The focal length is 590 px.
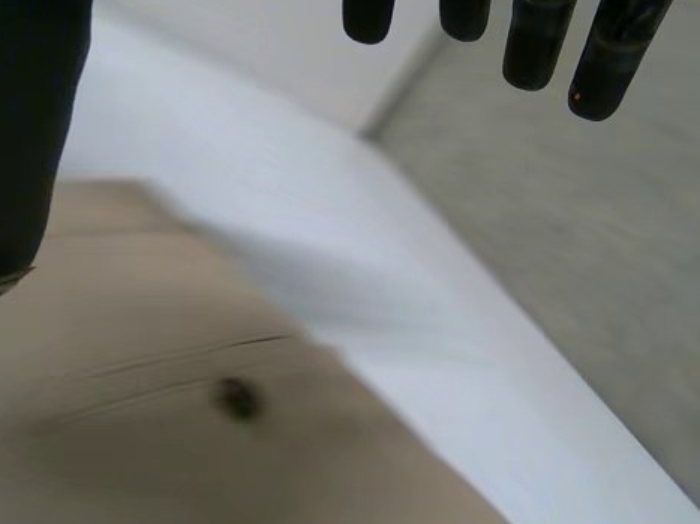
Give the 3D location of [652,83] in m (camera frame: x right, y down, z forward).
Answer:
(0.340, -0.201, 0.656)

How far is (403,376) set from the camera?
417mm

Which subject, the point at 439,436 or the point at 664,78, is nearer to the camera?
the point at 439,436

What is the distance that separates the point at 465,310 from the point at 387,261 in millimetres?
96

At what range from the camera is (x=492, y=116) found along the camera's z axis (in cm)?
80.0

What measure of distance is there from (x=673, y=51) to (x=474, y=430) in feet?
1.64

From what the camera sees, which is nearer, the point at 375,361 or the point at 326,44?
the point at 375,361

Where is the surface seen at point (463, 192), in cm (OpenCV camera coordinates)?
(15.7, -9.6, 81.4)

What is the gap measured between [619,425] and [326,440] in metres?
0.43

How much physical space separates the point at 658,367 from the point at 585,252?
0.486 feet

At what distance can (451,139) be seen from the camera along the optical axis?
84.3cm

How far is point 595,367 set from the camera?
0.66 metres

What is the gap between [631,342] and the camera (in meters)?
0.63

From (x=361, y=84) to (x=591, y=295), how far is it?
1.534 feet

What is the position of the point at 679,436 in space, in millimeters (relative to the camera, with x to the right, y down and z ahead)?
(327, 173, 587)

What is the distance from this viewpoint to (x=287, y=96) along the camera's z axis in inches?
34.18

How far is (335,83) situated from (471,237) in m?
0.32

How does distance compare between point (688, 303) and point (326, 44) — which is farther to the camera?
point (326, 44)

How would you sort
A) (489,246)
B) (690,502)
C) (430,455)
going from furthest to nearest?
(489,246), (690,502), (430,455)

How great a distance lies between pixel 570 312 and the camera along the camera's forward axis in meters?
0.68

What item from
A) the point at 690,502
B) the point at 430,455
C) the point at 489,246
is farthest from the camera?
the point at 489,246

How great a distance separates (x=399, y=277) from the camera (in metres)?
0.56

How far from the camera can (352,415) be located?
1.122ft
